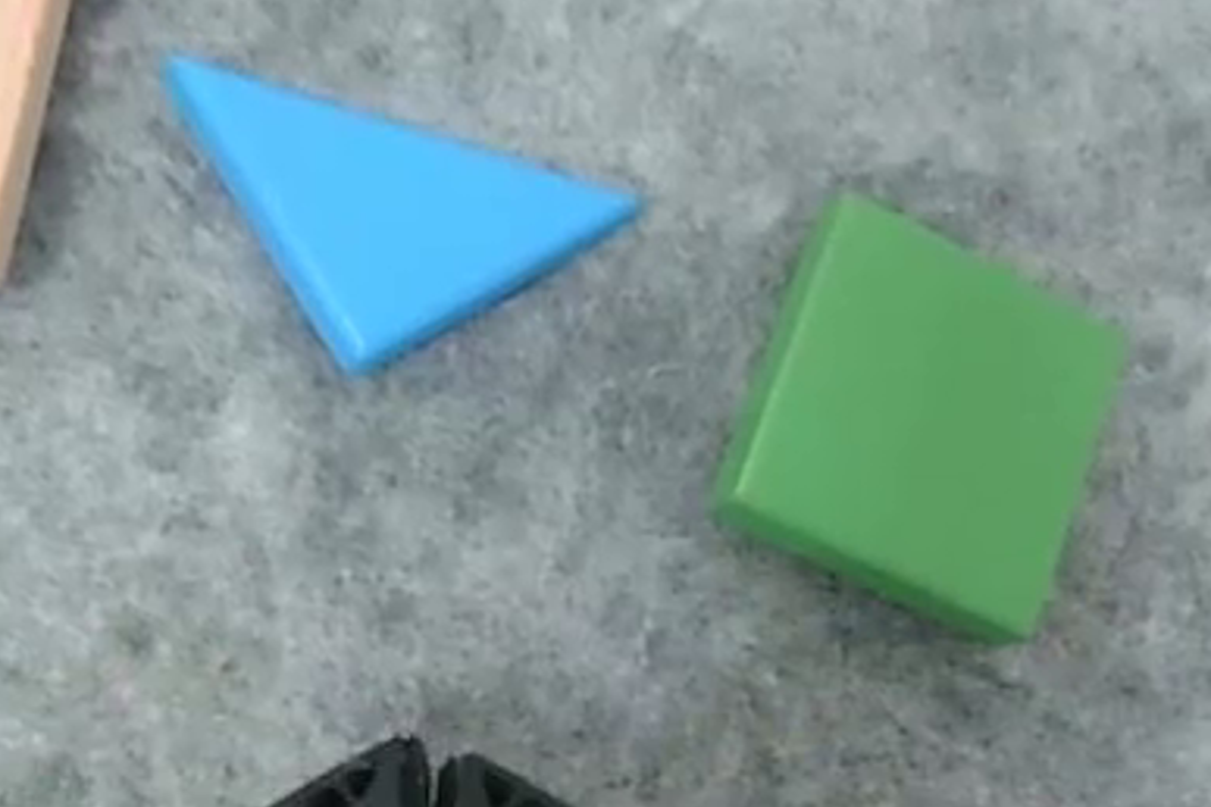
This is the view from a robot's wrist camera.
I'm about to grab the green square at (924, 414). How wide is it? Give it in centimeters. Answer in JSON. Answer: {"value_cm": 3.6}
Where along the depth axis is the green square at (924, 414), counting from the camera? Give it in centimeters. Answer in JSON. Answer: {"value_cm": 14.3}
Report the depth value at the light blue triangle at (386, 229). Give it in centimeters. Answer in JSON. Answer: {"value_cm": 13.5}
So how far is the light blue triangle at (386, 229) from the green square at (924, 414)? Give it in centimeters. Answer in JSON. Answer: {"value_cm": 5.7}
